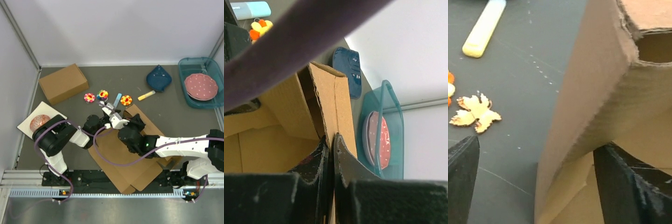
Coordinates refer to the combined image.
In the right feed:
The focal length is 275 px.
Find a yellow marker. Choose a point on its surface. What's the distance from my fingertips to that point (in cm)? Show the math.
Where the fingertips would meet: at (534, 142), depth ≈ 14.9 cm
Yellow marker: at (484, 25), depth ≈ 33.7 cm
Ahead = object depth - fingertip depth = 33.7 - 14.9 = 18.8 cm
Right of the fingertips ≈ -6.1 cm
Down from the fingertips ≈ -11.9 cm
Total distance = sqrt(ahead^2 + right^2 + down^2) = sqrt(18.8^2 + (-6.1)^2 + (-11.9)^2) = 23.1 cm
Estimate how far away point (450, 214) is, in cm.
10.2
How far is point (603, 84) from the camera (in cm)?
8.9
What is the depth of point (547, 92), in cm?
30.1
